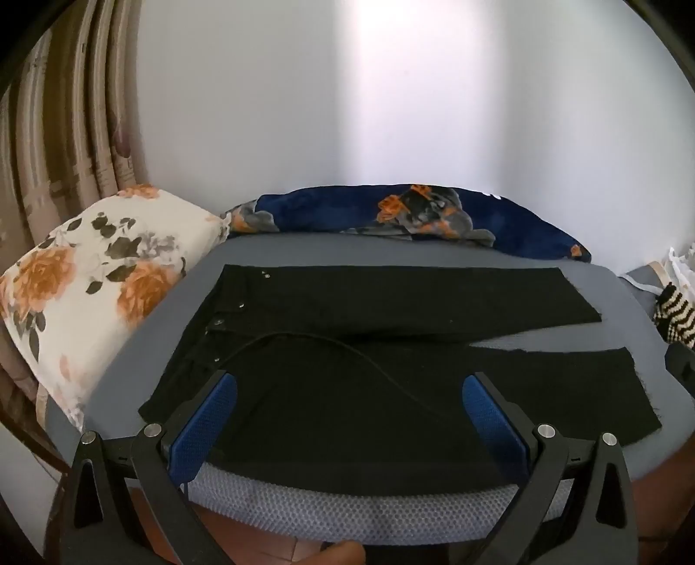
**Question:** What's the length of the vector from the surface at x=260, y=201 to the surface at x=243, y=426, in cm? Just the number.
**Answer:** 57.1

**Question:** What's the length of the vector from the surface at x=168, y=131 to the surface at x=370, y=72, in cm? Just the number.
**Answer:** 64.7

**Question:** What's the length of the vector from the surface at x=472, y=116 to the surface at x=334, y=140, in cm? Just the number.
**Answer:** 35.0

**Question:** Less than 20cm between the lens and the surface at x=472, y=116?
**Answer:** No.

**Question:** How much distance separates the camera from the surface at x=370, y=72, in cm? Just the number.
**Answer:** 46.9

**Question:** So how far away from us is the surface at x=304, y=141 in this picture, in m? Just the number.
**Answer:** 0.602

